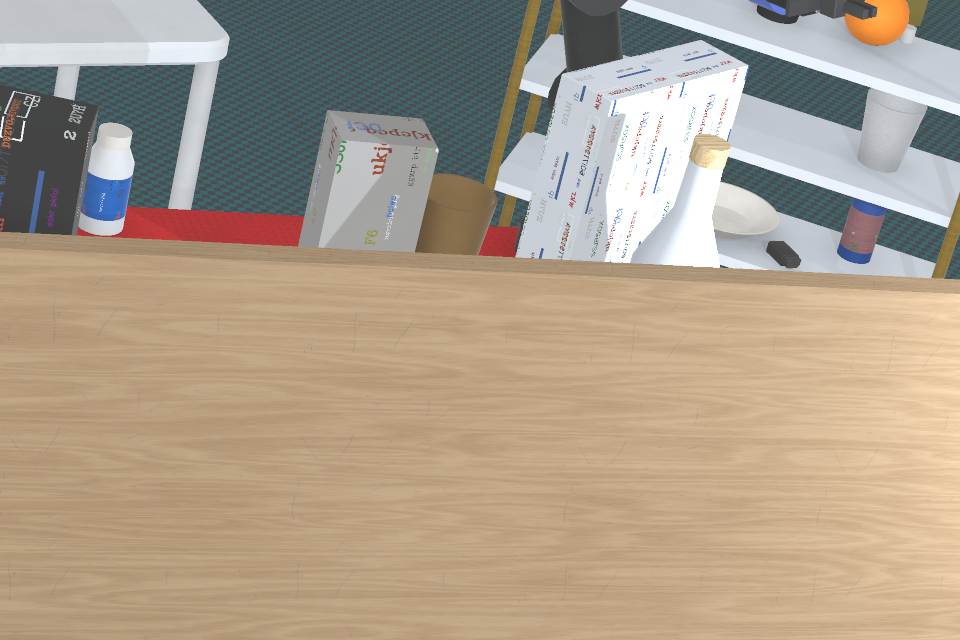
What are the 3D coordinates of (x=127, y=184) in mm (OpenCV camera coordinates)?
(-315, -121, 2572)

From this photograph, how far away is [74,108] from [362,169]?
25.2 centimetres

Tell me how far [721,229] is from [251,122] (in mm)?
973

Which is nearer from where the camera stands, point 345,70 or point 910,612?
point 910,612

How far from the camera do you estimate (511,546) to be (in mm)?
1886

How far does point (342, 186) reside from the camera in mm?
2497

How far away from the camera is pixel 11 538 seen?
69.44 inches

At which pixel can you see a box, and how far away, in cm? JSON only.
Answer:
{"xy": [369, 183], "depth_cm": 250.2}

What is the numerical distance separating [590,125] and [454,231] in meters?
0.231

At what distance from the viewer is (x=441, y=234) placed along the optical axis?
2.553 meters

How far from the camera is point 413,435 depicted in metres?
1.815

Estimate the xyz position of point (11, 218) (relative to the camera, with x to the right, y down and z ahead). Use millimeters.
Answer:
(-400, -87, 2452)

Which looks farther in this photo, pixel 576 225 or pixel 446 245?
pixel 446 245

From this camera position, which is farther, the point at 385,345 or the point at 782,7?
the point at 782,7

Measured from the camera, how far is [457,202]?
2.609 m

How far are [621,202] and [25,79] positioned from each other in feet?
6.769

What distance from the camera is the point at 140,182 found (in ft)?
13.449

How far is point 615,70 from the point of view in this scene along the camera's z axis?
94.64 inches
